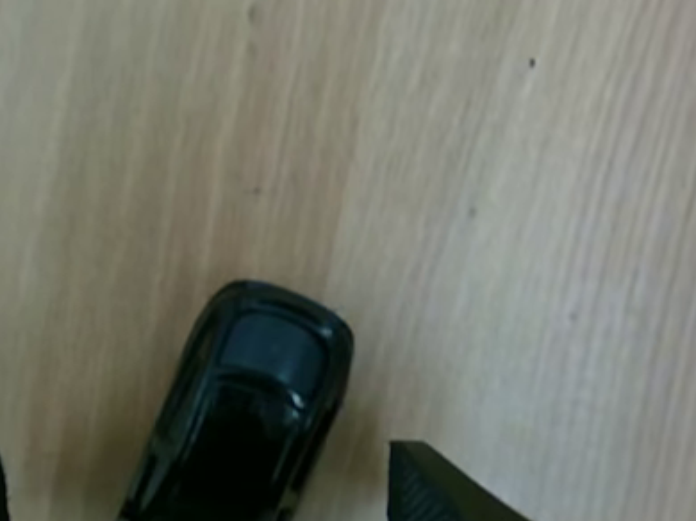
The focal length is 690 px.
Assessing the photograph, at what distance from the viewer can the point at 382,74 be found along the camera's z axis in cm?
13.0

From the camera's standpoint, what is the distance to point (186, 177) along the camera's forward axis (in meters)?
0.126

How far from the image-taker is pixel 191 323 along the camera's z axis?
127 mm

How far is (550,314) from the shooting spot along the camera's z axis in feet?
0.447

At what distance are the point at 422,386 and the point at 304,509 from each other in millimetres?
33

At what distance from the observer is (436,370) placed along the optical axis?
0.439 feet

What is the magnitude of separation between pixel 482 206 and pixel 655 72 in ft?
0.136

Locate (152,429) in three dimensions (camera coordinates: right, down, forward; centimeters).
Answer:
(-3.4, 2.9, 11.7)

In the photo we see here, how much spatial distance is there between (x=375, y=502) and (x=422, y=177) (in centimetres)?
6.3

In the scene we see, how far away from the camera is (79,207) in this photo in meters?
0.124

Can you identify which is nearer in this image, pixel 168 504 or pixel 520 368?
pixel 168 504

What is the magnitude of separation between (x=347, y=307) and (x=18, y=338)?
0.202 feet

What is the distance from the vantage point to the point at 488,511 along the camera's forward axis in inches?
3.45

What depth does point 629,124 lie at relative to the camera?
13.7cm

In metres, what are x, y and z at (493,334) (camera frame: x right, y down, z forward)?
(0.027, 0.014, 0.135)

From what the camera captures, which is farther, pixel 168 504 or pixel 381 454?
pixel 381 454

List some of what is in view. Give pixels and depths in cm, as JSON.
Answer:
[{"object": "small black car", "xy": [227, 496], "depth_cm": 11.0}]
